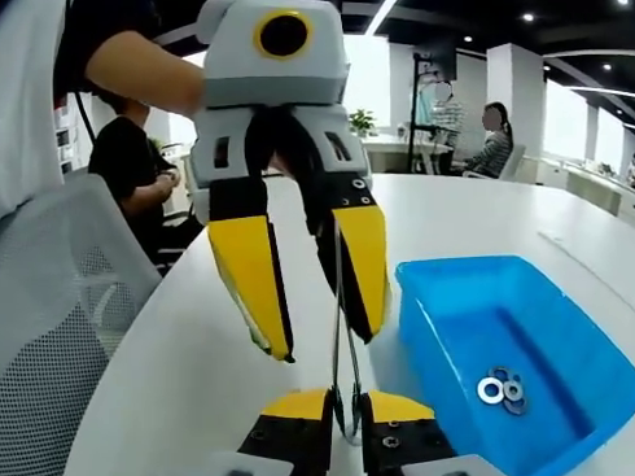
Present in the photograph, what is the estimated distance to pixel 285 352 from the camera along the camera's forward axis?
0.079 meters

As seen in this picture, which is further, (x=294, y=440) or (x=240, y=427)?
(x=240, y=427)

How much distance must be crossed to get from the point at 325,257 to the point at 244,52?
4.31 inches

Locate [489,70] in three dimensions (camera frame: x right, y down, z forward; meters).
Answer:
(2.674, -2.893, 3.243)

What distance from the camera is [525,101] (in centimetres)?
288.7

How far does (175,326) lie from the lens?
214 millimetres

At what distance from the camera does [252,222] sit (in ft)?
0.304

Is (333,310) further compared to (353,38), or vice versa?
(353,38)

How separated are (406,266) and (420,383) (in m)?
0.082

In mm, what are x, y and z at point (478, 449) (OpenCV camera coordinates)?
(64, 85, 72)

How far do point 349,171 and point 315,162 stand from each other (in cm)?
1.6

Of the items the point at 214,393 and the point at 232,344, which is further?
the point at 232,344

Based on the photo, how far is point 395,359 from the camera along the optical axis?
0.170m

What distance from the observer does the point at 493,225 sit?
395mm

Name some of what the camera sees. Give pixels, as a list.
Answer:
- tweezers (337,289)

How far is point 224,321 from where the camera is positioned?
220mm

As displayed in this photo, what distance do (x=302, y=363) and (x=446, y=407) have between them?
0.101 meters

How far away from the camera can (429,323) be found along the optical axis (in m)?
0.134
